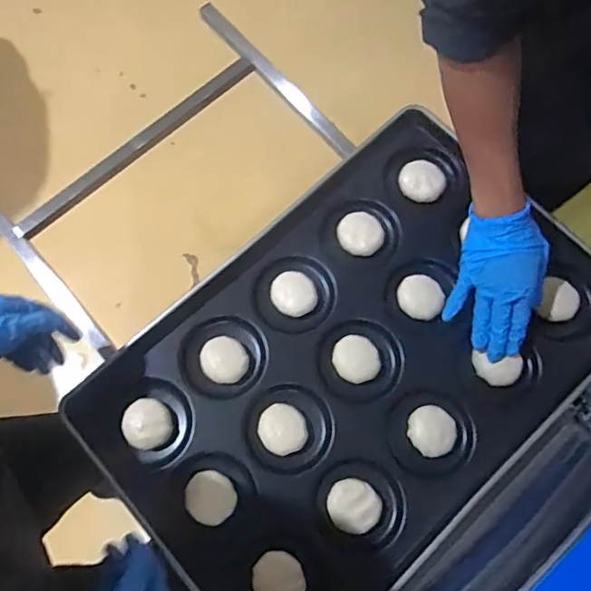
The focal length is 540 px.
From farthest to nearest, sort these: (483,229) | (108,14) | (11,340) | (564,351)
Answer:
(108,14), (564,351), (483,229), (11,340)

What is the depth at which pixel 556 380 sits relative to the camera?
63.8cm

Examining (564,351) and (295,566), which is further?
(564,351)

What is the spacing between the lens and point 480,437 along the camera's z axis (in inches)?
24.25

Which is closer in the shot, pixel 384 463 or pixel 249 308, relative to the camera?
pixel 384 463

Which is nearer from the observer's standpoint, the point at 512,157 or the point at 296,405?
the point at 512,157

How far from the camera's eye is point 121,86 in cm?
159.2

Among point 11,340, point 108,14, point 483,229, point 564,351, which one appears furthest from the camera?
point 108,14

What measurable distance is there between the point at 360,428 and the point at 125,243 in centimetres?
95.7

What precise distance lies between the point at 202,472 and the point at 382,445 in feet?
0.683

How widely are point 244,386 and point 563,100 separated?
49.4 cm

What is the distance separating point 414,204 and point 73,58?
1344mm

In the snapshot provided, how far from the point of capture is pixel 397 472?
2.016ft

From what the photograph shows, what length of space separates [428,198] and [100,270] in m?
0.945

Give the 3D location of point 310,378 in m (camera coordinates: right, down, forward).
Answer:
(0.018, 0.100, 0.652)

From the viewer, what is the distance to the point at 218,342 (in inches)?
25.81

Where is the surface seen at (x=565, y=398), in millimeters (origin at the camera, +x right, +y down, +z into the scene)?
(308, 118, 621)

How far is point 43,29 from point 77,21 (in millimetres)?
132

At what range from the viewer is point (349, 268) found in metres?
0.688

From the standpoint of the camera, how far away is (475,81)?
485mm

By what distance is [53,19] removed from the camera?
166.2 cm

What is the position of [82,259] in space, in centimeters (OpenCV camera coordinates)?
(-53.3, -8.9, 135.5)

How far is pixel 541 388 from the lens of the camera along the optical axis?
0.633 meters
